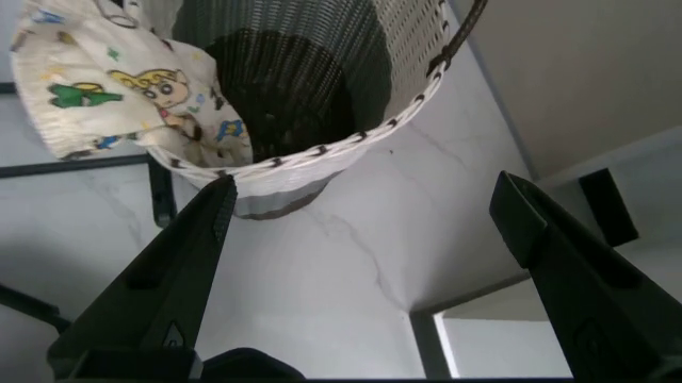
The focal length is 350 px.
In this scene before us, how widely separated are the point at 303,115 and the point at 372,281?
0.419 meters

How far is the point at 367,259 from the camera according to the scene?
0.775 metres

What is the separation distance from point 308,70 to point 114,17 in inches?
23.10

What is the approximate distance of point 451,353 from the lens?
2.177 feet

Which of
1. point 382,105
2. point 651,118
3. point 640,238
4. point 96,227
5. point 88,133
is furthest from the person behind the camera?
point 640,238

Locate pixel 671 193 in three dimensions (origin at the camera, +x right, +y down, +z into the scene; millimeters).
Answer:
(881, 7, 898)

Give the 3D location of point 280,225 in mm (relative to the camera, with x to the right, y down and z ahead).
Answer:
(-121, 72, 726)

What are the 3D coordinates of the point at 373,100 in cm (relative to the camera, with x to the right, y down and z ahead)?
(5.9, -15.2, 58.1)

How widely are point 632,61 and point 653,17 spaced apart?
0.295 feet

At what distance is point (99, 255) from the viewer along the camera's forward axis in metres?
0.596

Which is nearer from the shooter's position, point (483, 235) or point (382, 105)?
point (382, 105)

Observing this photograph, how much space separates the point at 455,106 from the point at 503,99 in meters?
0.185

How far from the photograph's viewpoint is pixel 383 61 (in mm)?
559

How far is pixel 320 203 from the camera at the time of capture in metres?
0.773

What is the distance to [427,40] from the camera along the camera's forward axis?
0.416 m

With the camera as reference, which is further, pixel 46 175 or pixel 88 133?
pixel 46 175

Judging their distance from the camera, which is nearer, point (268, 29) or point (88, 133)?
point (88, 133)

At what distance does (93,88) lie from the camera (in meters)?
0.230

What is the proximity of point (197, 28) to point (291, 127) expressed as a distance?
0.305 metres

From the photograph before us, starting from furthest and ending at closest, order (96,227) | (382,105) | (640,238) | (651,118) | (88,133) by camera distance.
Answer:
1. (640,238)
2. (651,118)
3. (96,227)
4. (382,105)
5. (88,133)

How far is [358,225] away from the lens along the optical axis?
79.0 cm

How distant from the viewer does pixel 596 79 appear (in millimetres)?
857

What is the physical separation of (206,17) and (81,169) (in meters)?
0.357
